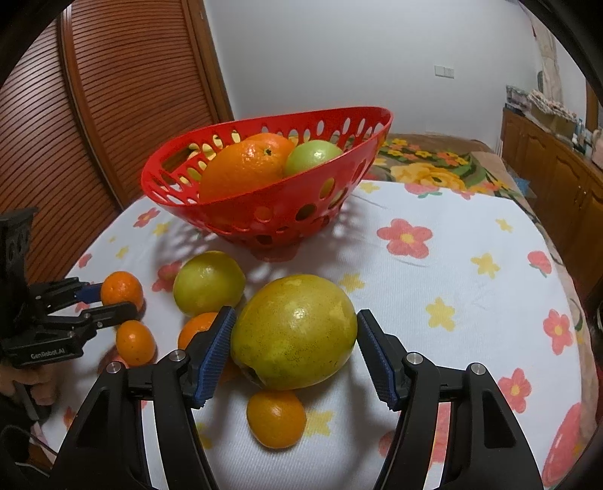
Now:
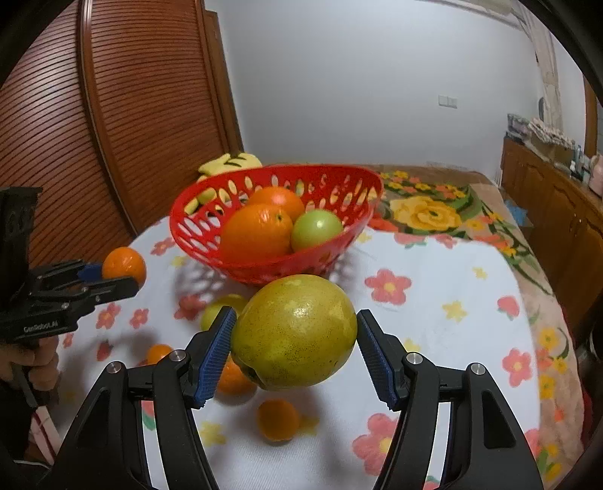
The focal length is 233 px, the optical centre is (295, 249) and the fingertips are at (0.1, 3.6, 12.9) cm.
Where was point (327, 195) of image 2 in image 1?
[326, 137]
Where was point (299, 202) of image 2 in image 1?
[293, 145]
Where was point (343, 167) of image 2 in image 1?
[342, 109]
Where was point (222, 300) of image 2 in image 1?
[203, 257]
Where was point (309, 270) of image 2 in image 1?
[310, 209]
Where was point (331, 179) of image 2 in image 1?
[329, 123]
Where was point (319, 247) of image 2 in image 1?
[319, 172]
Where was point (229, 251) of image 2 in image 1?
[207, 193]
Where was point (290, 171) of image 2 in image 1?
[282, 120]
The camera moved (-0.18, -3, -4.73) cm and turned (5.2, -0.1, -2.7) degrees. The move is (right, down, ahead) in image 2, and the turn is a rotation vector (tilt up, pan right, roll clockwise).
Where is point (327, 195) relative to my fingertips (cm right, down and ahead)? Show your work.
Match in image 1: (326, 137)
Lens distortion: too large to triangulate
Depth ≈ 32.7 cm
Right of the camera ≈ 4.7 cm
Down from the camera ≈ -7.8 cm
From the fingertips = (right, down, depth) − fingertips = (4.7, -7.8, 32.7) − (0.1, 3.6, 12.9) = (4.6, -11.4, 19.8) cm
If I closed now, would that point be between the fingertips? no
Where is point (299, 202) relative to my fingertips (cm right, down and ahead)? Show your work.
Match in image 1: (293, 145)
Lens distortion: too large to triangulate
Depth ≈ 29.4 cm
Right of the camera = (x − centre x) × depth / focal length = (299 − 295) × 29.4 / 233 = 0.5 cm
Down from the camera = (y − centre y) × depth / focal length = (202 − 249) × 29.4 / 233 = -5.9 cm
From the fingertips = (right, down, depth) − fingertips = (0.5, -5.9, 29.4) − (0.1, 3.6, 12.9) = (0.4, -9.5, 16.5) cm
If I closed now, would that point be between the fingertips? no
